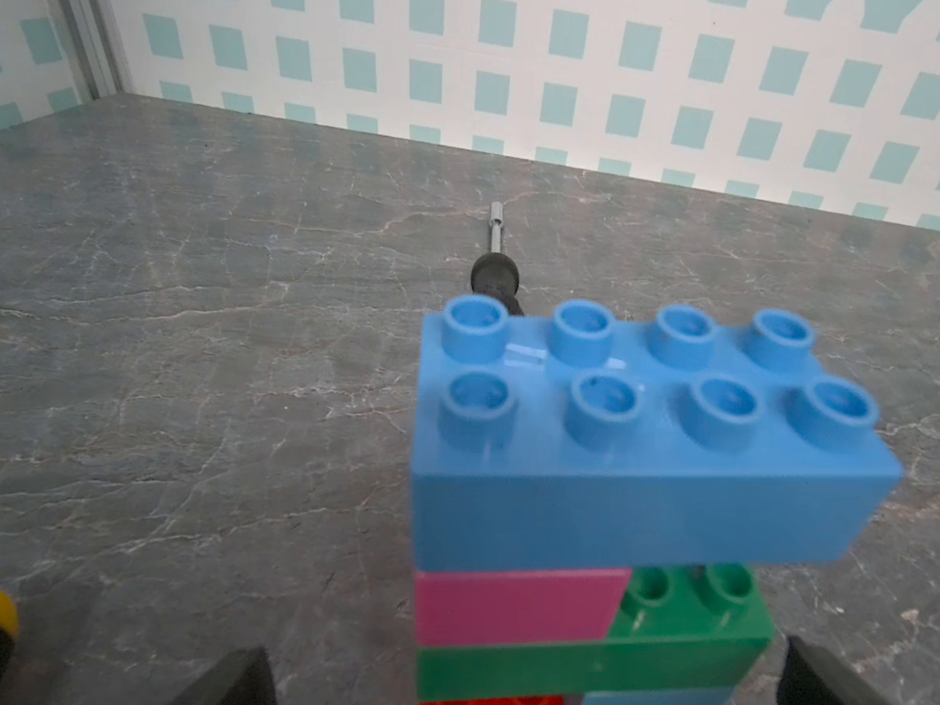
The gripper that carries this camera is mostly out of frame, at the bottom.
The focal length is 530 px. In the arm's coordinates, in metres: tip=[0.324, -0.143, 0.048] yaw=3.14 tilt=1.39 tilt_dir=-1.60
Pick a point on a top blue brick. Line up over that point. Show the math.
Top blue brick: pixel (612, 443)
Going straight down, the gripper lands at: (517, 687)
Offset right in the picture ~ 0.005 m
Offset up in the picture ~ 0.002 m
Picture right, in the arm's axes = (cos(yaw), sin(yaw)) = (cos(3.14), sin(3.14)) = (-1.000, 0.002)
Picture up, in the arm's axes = (-sin(yaw), cos(yaw)) = (-0.002, -1.000)
Move = offset right * picture right + offset up * picture up = 0.005 * (-1.000, 0.002) + 0.002 * (-0.002, -1.000) = (-0.005, -0.002) m
Goal = tip + move = (0.324, -0.143) + (-0.005, -0.002) = (0.319, -0.145) m
Length of the move = sqrt((-0.005)**2 + (-0.002)**2) = 0.005 m
Lined up before moving (within 0.02 m)? 0.005 < 0.02, so yes
